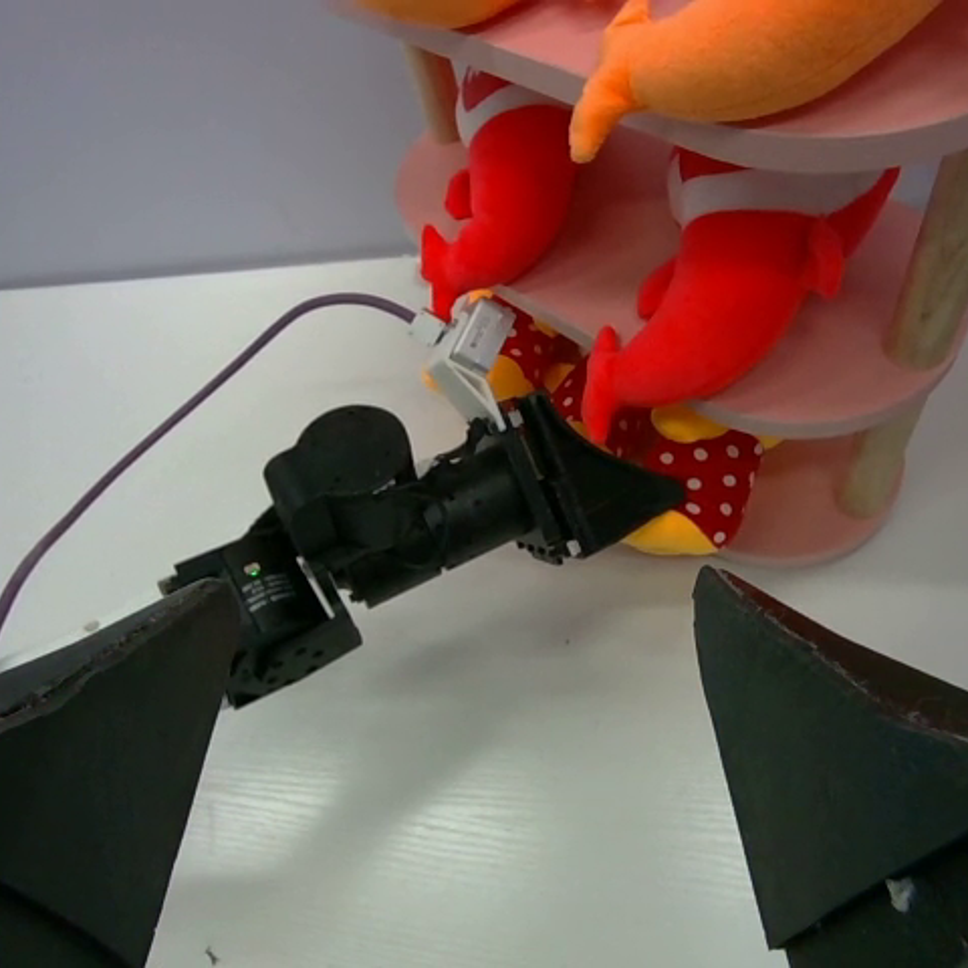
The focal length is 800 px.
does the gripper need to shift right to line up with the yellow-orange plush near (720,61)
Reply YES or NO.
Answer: YES.
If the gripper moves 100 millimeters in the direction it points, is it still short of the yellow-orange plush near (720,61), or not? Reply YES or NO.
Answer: YES.
